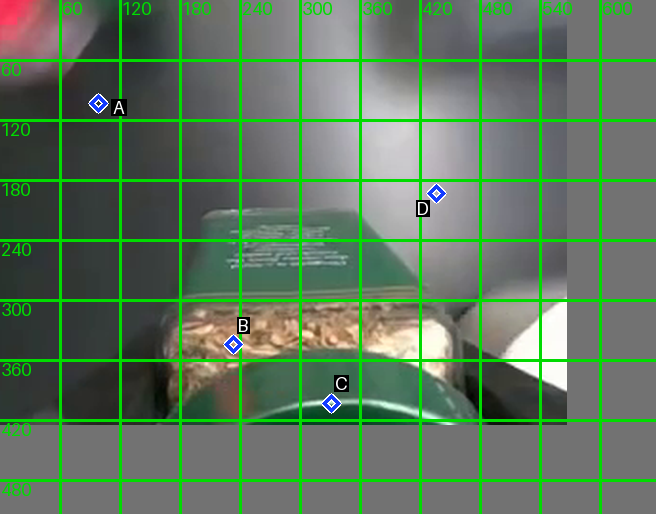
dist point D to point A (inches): 6.8
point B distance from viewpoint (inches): 3.2
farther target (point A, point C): point A
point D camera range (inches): 12.6
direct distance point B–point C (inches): 0.9
